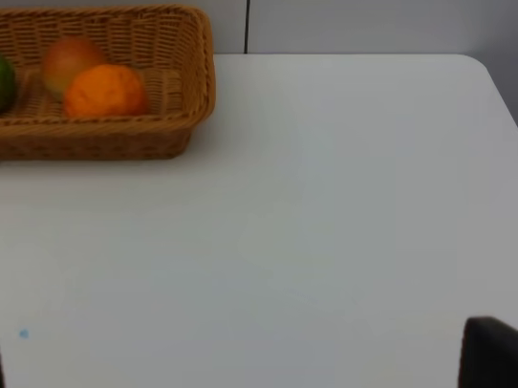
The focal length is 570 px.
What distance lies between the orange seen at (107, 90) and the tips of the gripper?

approx 40.9 cm

